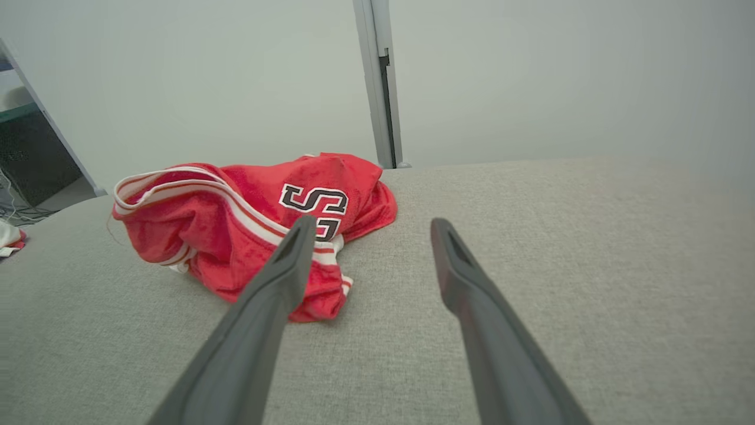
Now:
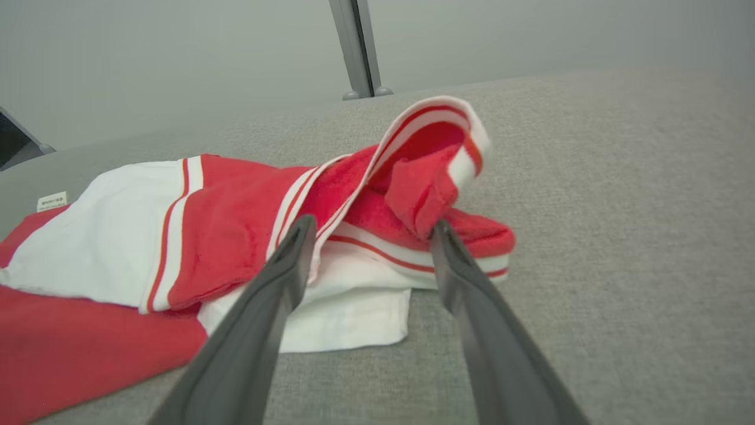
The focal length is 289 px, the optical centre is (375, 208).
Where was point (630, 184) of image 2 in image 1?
[593, 231]
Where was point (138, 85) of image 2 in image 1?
[199, 146]
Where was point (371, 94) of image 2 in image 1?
[394, 167]
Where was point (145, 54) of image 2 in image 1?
[212, 123]
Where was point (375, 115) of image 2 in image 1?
[407, 181]
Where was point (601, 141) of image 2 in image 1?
[574, 204]
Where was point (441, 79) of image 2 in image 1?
[453, 159]
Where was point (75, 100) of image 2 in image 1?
[139, 153]
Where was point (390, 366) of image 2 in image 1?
[431, 331]
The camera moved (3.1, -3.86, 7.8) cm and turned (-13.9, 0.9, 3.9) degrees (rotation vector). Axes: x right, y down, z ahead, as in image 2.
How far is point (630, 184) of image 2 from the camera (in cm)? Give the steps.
In image 1: (593, 231)
Lens distortion: too large to triangulate
Depth by eye ≈ 17.3 cm
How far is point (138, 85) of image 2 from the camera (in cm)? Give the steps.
In image 1: (199, 146)
Lens distortion: too large to triangulate
Depth by eye ≈ 65.4 cm
